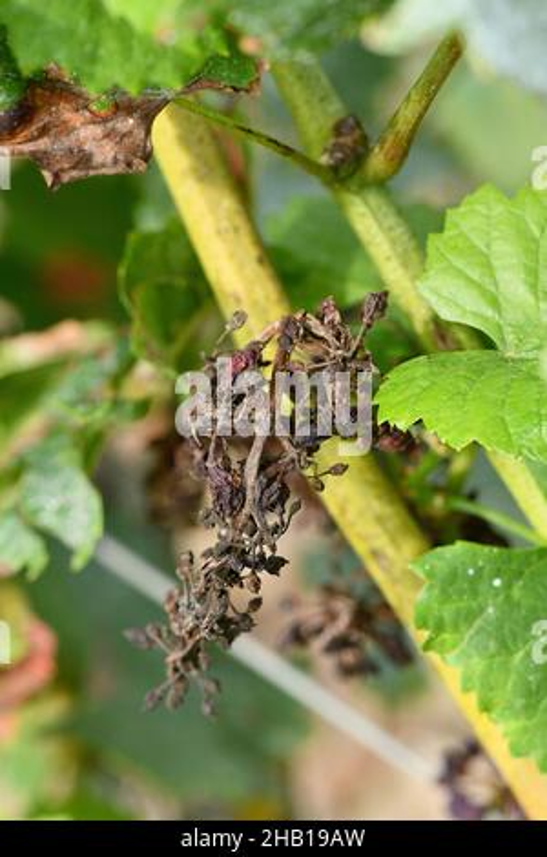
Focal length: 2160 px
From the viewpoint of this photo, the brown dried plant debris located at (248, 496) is 515 mm away.
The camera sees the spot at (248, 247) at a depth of 586 mm.
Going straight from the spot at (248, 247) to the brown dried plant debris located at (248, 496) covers 97 mm.
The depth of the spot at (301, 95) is 570 mm.
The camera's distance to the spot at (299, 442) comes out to 518 mm.
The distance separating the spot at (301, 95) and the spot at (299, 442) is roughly 105 mm.
